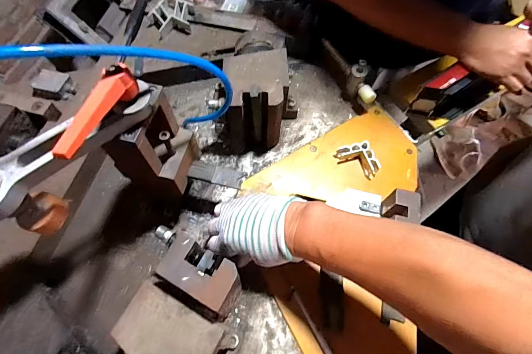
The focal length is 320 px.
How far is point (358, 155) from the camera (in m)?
0.519
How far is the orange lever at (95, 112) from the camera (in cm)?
25.8
